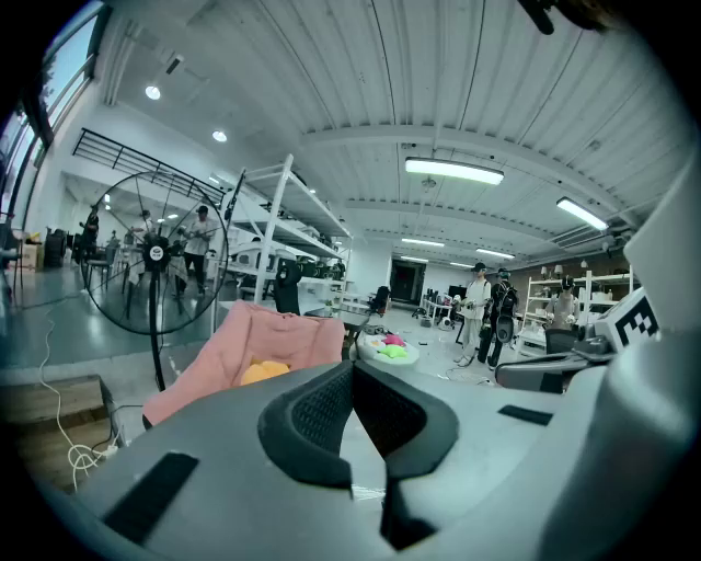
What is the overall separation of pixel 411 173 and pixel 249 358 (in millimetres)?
3068

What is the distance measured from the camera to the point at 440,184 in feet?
7.937

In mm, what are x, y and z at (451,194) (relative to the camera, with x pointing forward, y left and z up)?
(2623, -1844, 1596)

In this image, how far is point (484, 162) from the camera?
5.282 ft

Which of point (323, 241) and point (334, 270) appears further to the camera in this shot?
point (334, 270)

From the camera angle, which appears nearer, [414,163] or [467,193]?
[414,163]

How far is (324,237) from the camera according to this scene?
7.947 ft

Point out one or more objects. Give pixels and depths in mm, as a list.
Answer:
- chair [273,333]: 789 mm
- pillow [264,373]: 545 mm

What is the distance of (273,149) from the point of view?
6.609ft

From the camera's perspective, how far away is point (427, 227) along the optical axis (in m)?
4.344

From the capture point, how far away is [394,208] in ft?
11.295

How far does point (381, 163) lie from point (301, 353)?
107.89 inches

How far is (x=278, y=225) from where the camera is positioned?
1205 millimetres

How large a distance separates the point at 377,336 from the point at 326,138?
114.70 inches

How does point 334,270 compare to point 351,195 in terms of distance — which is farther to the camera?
point 351,195

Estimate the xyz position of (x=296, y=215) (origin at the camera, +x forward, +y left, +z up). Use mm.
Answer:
(2171, 793, 908)

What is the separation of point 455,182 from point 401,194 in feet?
3.577

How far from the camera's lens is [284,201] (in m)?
1.750
